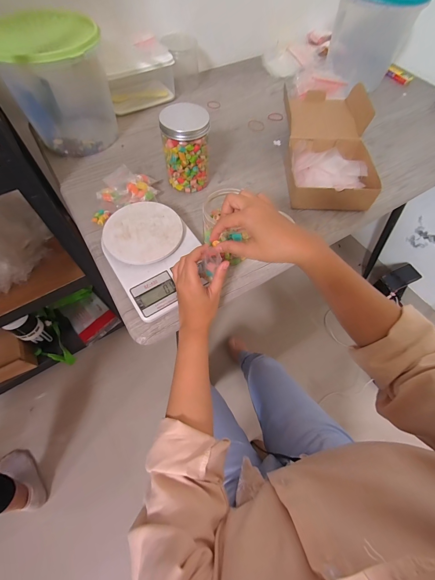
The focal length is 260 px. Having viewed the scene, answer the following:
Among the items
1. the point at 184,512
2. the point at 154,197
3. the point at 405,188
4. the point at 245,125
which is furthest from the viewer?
the point at 245,125

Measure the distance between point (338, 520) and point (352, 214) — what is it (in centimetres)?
50.4

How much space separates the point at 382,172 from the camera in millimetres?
604

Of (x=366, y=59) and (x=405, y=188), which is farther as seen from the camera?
(x=366, y=59)

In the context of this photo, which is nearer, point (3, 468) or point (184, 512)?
point (184, 512)

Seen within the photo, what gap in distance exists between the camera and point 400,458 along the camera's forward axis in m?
0.238

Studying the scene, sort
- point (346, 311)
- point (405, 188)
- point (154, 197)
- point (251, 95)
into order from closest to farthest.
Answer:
point (346, 311) < point (154, 197) < point (405, 188) < point (251, 95)

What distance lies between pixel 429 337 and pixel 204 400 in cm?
27.4

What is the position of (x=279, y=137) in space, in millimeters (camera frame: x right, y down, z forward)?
(154, -379, 655)

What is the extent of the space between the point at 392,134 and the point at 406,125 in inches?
2.84

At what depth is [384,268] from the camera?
1257 mm

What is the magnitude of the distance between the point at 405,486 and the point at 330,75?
0.866 meters

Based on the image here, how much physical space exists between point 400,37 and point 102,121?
0.790 metres

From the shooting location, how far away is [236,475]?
1.536 feet

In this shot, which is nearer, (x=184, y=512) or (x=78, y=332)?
(x=184, y=512)

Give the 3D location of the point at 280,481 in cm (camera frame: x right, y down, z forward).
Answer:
(6.5, 19.9, 27.4)

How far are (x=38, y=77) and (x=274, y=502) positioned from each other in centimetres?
88.9

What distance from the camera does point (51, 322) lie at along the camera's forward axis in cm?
102.5

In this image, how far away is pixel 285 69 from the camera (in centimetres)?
80.6

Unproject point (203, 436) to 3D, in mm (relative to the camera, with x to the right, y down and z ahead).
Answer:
(-17, 172, 308)

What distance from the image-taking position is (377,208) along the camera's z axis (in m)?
0.536

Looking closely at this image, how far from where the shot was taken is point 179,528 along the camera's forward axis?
9.31 inches

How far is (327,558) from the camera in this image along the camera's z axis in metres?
0.189
